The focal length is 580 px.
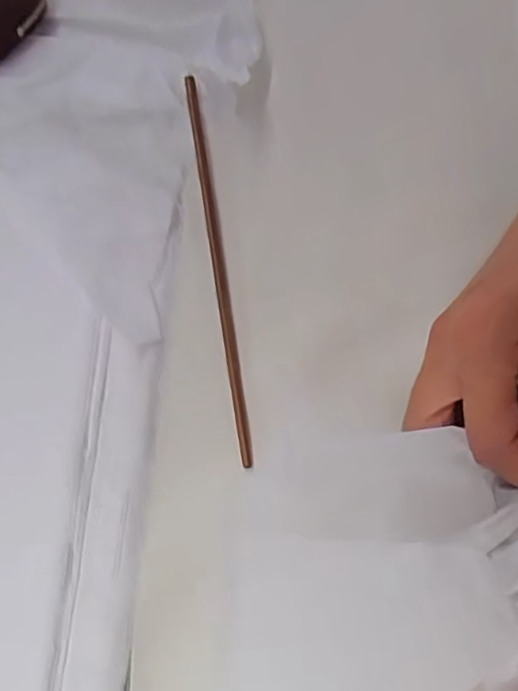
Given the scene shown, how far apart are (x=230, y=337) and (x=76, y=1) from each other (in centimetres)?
27.7

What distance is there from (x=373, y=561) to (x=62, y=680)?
14.3 cm

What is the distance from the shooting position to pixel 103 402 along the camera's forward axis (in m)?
0.30

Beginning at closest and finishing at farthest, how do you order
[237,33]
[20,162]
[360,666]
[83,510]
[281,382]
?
[360,666], [83,510], [281,382], [20,162], [237,33]

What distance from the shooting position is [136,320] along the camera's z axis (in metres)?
0.32

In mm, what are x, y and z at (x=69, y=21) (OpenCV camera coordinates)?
(-120, -200, 441)

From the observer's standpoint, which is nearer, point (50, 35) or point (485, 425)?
point (485, 425)

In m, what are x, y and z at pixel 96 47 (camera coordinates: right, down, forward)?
(-0.098, -0.176, 0.417)

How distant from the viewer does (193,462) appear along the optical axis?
11.31 inches

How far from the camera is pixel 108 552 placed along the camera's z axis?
0.26 m

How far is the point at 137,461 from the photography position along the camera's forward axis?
0.28m

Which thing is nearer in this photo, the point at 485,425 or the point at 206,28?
the point at 485,425

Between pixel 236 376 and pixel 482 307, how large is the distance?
130 mm

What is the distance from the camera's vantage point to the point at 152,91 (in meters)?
0.40

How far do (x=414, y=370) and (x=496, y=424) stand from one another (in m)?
0.08

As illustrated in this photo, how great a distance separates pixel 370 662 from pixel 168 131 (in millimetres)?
320

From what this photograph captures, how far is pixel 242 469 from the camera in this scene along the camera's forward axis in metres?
0.29

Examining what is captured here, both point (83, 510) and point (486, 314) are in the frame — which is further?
point (83, 510)

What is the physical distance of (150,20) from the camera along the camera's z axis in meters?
0.42

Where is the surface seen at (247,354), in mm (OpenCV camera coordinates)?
(-5, 8, 307)

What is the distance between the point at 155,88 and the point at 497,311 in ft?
0.89

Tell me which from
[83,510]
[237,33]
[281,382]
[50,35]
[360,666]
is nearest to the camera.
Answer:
[360,666]

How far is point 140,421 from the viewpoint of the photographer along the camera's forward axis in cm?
29.5
